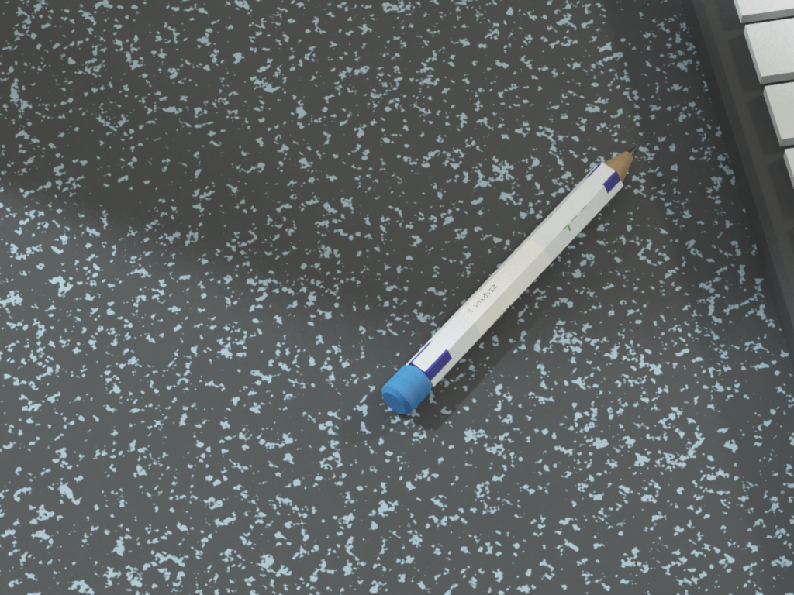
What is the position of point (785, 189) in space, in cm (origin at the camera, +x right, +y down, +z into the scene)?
(9.2, -2.6, 69.6)

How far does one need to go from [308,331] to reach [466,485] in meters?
0.06

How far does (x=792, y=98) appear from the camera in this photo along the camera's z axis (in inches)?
27.85

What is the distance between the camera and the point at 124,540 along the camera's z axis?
660 millimetres

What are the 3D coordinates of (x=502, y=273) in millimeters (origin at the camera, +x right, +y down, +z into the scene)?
(25, -6, 690)

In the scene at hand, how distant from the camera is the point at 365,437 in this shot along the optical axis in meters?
0.68

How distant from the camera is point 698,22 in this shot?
727mm

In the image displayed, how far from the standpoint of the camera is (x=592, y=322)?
0.69m

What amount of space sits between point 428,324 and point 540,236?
1.33 inches

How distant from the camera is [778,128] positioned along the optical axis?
702mm

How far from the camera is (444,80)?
0.73 metres

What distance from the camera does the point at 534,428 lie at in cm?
67.6

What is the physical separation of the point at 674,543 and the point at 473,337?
68 millimetres

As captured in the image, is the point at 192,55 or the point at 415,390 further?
the point at 192,55

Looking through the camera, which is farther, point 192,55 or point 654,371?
point 192,55

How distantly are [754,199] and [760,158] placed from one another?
1.1 centimetres

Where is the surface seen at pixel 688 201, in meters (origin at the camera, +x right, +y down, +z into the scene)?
(0.070, -0.023, 0.711)

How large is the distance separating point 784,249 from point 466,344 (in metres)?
0.08

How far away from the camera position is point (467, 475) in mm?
670
